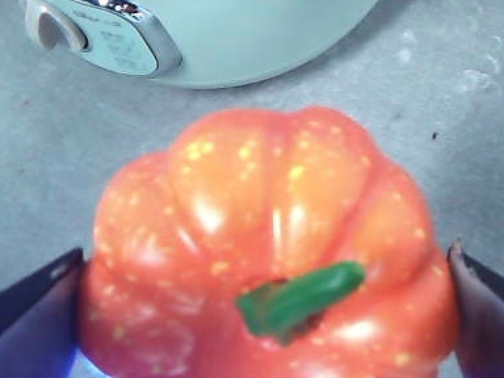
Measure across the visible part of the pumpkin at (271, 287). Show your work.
True size ≈ 6.6 cm
Endpoints: (82, 287), (453, 287)
Size in pixels = 453 - 82 = 371 px
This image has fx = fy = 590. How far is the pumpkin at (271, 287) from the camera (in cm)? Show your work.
Depth = focal length * true size / size in pixels = 590 * 6.6 / 371 = 10.5 cm
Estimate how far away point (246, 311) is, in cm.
9.6
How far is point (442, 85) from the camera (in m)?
0.36
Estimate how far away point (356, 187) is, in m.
0.10
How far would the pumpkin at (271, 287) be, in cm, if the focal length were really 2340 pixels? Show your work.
Depth = focal length * true size / size in pixels = 2340 * 6.6 / 371 = 41.6 cm
